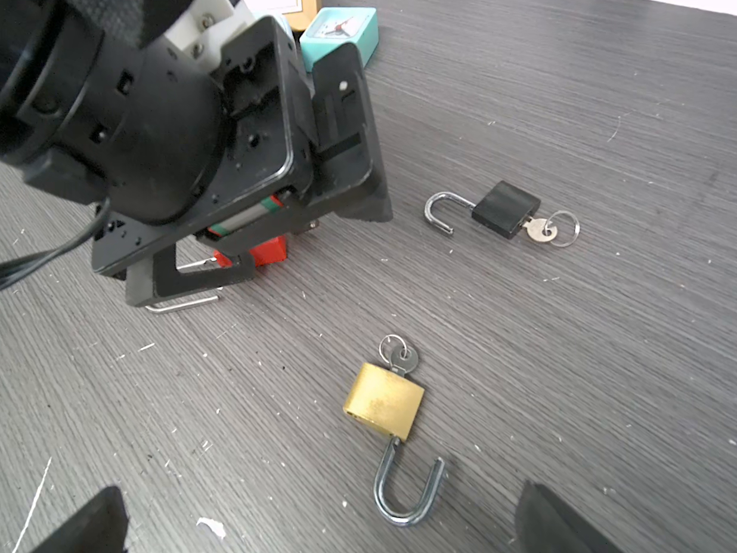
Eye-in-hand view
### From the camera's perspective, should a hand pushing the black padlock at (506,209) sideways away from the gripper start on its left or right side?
Left.

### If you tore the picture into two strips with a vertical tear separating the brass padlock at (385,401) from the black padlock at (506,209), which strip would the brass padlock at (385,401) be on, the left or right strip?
Left.

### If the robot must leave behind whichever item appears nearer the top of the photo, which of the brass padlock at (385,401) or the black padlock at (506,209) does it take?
The brass padlock.

